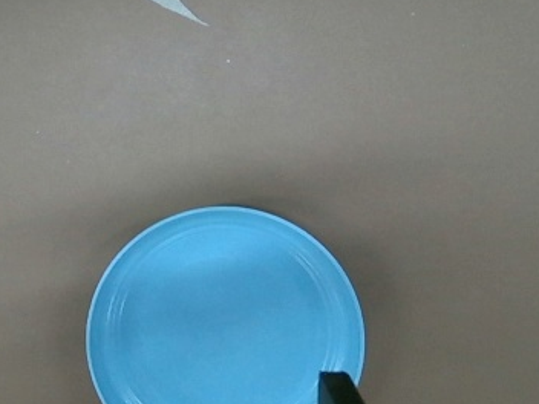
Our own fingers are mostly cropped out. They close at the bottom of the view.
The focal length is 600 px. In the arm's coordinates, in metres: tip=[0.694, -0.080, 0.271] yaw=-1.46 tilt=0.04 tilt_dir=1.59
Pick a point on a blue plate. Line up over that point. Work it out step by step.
Blue plate: at (224, 340)
Where the gripper would land: (183, 219)
Gap right in the picture ≈ 0.028 m
Gap up in the picture ≈ -0.095 m
Picture right, in the arm's axes = (cos(yaw), sin(yaw)) = (cos(-1.46), sin(-1.46)) = (0.111, -0.994)
Picture up, in the arm's axes = (-sin(yaw), cos(yaw)) = (0.994, 0.111)
Move = gap right × picture right + gap up × picture up = 0.028 × (0.111, -0.994) + (-0.095) × (0.994, 0.111) = (-0.091, -0.038) m
Goal = tip + move = (0.694, -0.080) + (-0.091, -0.038) = (0.603, -0.118) m
Length of the move = √((-0.091)² + (-0.038)²) = 0.099 m
Lined up before moving (within 0.02 m)? 0.099 ≥ 0.02, so no
